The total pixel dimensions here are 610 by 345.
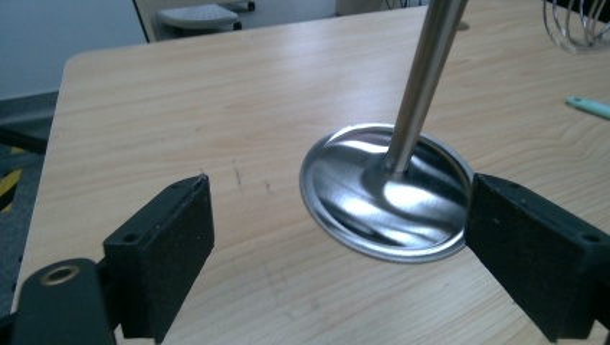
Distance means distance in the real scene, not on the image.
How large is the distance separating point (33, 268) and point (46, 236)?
24 mm

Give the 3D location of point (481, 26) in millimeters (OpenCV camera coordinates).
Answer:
(279, -232, 491)

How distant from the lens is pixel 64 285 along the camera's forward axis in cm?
5.5

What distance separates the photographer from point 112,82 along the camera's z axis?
1.148 ft

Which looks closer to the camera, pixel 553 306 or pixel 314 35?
pixel 553 306

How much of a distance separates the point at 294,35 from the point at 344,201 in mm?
308

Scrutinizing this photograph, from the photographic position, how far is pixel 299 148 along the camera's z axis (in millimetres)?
284

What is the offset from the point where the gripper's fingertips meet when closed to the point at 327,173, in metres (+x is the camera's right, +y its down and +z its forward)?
(0.008, -0.007, 0.144)

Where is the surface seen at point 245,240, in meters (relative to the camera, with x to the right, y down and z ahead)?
(-0.042, 0.048, 0.219)

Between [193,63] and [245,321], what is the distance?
0.32 meters

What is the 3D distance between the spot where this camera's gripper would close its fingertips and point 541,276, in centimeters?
6.4

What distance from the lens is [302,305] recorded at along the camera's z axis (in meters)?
0.19

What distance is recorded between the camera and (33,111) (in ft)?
4.01

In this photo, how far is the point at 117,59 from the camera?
0.38 metres

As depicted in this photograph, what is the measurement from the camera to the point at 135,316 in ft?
0.21

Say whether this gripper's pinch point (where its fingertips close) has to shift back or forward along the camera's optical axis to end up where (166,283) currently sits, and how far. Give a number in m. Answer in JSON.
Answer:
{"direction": "back", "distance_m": 0.043}

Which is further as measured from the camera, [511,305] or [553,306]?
[511,305]

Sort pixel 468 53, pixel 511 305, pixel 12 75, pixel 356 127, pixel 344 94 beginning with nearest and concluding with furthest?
pixel 511 305, pixel 356 127, pixel 344 94, pixel 468 53, pixel 12 75

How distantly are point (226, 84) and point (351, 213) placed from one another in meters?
0.22

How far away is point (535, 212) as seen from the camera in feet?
0.23

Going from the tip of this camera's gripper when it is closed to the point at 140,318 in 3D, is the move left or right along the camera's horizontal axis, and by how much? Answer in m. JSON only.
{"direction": "left", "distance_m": 0.044}

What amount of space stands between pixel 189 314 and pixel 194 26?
70.21 inches

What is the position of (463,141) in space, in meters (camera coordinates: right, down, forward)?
(0.152, -0.030, 0.298)

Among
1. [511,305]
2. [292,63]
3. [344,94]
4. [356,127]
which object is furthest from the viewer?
[292,63]

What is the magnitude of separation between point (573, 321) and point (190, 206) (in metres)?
0.09

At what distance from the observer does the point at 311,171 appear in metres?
0.26

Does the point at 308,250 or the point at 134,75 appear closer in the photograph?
the point at 308,250
